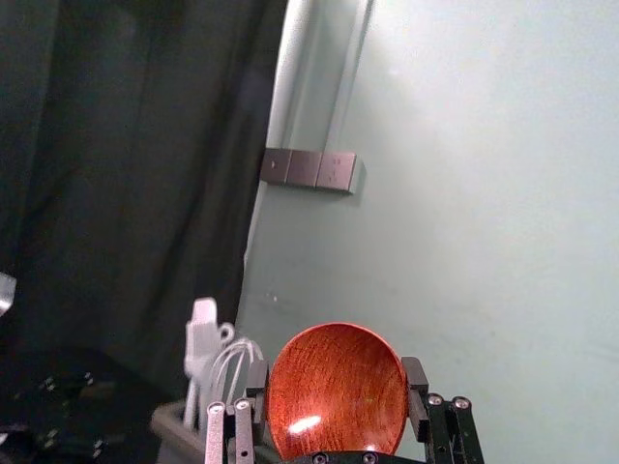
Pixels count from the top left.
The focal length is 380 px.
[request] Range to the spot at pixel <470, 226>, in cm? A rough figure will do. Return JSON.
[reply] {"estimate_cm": 75}
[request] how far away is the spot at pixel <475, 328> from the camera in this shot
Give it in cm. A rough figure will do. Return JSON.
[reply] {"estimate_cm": 72}
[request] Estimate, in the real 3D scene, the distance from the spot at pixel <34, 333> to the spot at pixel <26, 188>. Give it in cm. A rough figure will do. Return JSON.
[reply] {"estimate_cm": 29}
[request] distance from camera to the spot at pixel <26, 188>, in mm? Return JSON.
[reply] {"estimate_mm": 677}
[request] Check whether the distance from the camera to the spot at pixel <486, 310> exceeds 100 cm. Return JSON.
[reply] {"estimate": false}
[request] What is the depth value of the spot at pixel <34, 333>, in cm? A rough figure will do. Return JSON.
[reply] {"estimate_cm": 75}
